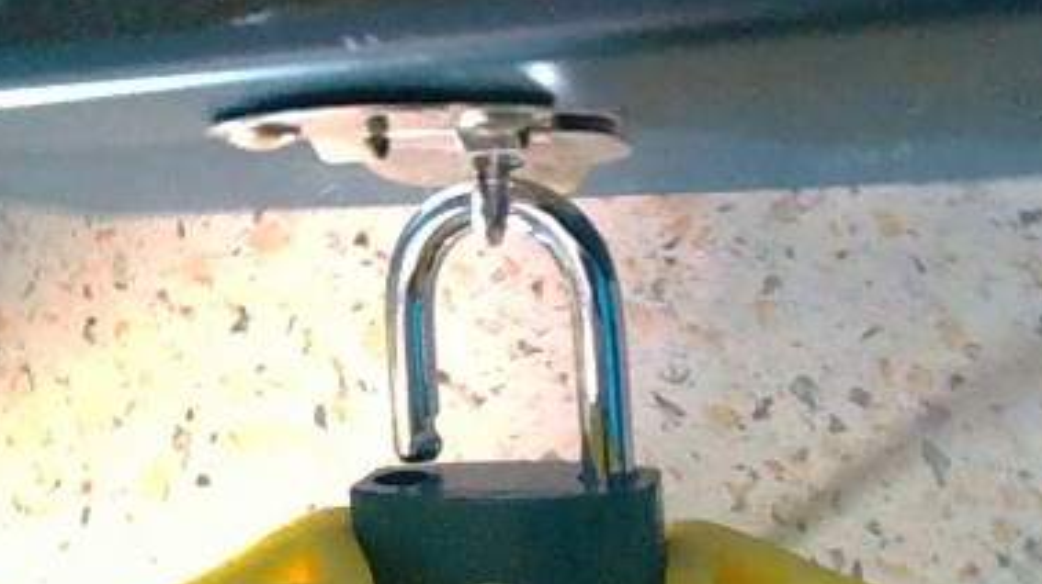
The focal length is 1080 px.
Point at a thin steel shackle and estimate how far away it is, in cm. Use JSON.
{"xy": [544, 213], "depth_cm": 8.9}
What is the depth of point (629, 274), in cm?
12.7
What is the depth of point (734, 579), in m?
0.079
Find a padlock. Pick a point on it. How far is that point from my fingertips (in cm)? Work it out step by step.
Where the fingertips would meet: at (530, 582), depth ~ 9.3 cm
Padlock: at (519, 568), depth ~ 8.2 cm
Forward = object depth - fingertip depth = 8.2 - 9.3 = -1.1 cm
Right of the fingertips ~ -0.1 cm
Down from the fingertips ~ -0.5 cm
Total distance = sqrt(forward**2 + right**2 + down**2) = sqrt((-1.1)**2 + (-0.1)**2 + (-0.5)**2) = 1.2 cm
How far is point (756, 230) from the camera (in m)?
0.123
